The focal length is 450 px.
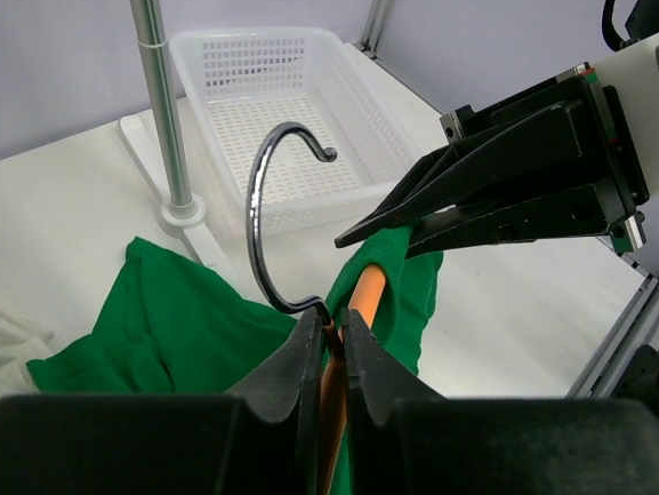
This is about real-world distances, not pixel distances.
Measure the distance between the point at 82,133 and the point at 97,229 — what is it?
0.564ft

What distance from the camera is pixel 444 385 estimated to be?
20.57 inches

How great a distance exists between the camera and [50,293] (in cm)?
49.5

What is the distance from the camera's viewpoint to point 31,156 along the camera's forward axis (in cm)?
59.5

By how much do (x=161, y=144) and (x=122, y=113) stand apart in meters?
0.260

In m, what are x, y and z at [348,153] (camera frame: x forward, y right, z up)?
(0.713, 0.031, 0.149)

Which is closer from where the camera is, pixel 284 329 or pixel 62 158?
pixel 284 329

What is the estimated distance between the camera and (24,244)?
52.3 centimetres

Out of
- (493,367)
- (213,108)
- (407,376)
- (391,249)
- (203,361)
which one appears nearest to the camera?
(407,376)

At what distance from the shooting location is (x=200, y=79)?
0.688 metres

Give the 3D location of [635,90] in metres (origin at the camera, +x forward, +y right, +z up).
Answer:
(0.158, 0.111, 0.057)

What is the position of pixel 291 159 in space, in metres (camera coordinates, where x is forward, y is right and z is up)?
(0.680, -0.056, 0.133)

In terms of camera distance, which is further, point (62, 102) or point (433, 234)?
point (62, 102)

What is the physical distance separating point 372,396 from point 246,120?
687mm

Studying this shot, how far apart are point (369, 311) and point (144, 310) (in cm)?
38.8

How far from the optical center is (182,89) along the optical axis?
0.714m

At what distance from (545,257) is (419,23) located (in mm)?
521

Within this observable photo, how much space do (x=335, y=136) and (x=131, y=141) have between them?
1.000 feet

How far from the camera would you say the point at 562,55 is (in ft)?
2.355

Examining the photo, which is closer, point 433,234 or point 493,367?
point 433,234

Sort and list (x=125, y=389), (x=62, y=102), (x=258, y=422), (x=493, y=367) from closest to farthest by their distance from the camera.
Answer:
1. (x=258, y=422)
2. (x=125, y=389)
3. (x=493, y=367)
4. (x=62, y=102)

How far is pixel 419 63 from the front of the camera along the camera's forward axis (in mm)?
920

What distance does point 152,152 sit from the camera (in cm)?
62.6
